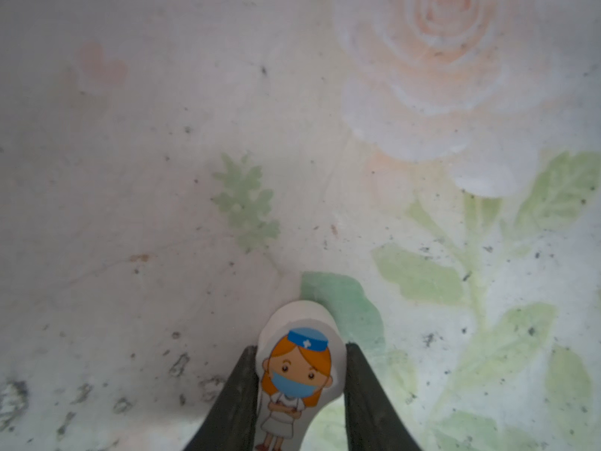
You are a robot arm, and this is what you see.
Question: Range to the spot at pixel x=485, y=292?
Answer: 11.4 cm.

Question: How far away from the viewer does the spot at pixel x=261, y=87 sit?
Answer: 9.5 cm.

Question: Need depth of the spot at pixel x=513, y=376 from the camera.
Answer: 12.0 cm.

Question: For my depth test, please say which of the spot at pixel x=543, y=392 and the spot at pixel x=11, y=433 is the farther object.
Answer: The spot at pixel x=543, y=392.

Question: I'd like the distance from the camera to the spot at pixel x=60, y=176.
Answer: 8.8 cm.

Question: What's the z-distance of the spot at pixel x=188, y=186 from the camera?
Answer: 9.4 cm.

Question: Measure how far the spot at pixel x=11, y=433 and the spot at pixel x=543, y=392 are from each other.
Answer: 22.1 cm.

